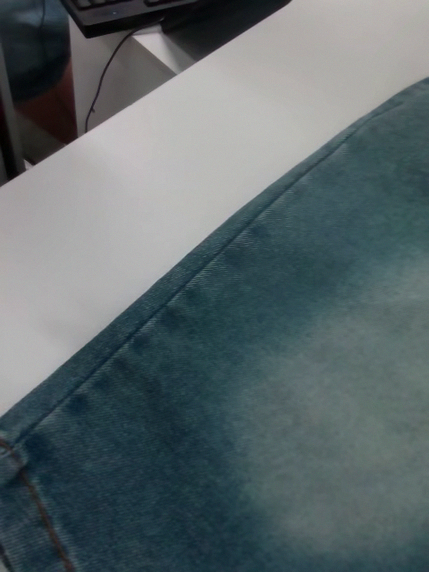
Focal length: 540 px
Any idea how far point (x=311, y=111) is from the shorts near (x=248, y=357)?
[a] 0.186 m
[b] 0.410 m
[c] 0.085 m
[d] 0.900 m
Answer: a
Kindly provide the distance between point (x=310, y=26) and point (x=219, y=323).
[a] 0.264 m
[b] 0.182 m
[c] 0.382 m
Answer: a
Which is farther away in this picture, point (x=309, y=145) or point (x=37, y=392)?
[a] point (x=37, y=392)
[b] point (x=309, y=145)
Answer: b
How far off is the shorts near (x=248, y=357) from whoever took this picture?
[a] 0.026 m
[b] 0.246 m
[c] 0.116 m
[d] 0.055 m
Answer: b
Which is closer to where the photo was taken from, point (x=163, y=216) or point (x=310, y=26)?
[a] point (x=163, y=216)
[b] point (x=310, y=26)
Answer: a
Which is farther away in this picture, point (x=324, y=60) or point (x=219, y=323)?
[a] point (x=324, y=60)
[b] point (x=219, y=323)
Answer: a
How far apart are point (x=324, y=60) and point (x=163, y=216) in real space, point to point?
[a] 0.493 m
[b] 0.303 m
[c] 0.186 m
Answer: c
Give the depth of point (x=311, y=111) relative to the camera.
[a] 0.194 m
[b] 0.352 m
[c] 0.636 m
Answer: b
